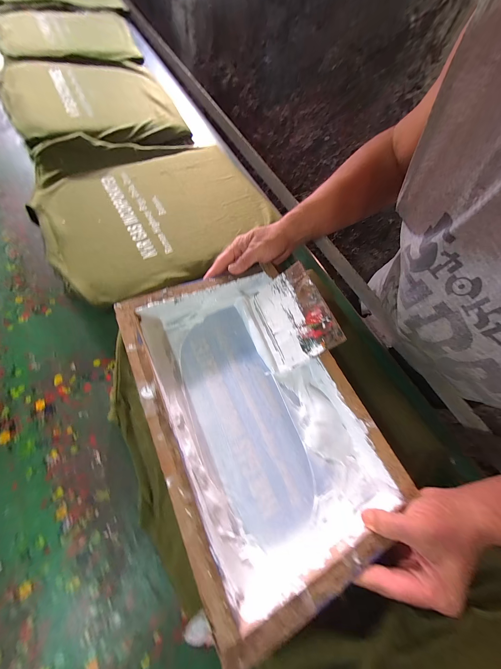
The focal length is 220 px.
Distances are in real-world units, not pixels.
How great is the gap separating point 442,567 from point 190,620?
10.71 inches

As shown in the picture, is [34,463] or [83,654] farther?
[34,463]

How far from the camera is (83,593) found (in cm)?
25.9

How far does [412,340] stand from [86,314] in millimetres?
555

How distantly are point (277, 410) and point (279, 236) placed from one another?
27.9 centimetres

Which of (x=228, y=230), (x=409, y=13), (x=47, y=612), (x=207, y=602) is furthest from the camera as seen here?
(x=409, y=13)

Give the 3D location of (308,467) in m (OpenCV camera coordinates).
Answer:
(0.082, 0.188, 0.316)

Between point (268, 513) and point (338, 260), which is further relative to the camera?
point (338, 260)

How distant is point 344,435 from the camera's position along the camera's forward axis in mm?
333

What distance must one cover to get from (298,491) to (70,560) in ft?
0.951

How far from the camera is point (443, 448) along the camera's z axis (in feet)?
1.192

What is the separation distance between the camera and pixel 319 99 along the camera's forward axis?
0.860 metres

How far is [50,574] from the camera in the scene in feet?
0.857

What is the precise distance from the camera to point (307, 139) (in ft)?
3.165

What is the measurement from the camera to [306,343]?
13.35 inches

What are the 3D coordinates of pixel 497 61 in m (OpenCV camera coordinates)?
(0.183, -0.201, 0.165)

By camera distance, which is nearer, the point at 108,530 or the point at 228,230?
the point at 108,530

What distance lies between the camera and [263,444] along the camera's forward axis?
320 millimetres

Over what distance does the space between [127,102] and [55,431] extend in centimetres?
88.0

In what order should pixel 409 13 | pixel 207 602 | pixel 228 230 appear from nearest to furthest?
pixel 207 602, pixel 228 230, pixel 409 13

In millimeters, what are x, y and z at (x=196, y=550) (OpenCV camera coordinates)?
(-56, 226, 233)

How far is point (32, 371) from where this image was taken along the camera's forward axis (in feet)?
1.149

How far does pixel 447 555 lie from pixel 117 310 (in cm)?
48.7
